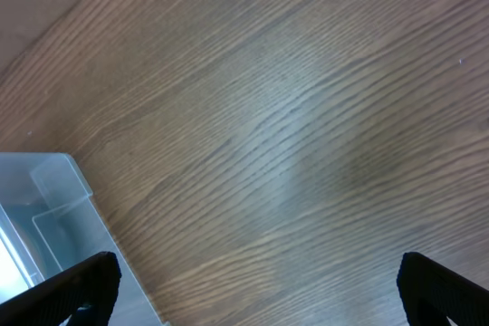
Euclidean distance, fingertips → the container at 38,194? 428 millimeters
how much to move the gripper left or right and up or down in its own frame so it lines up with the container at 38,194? 300 millimeters left; 136 millimeters down
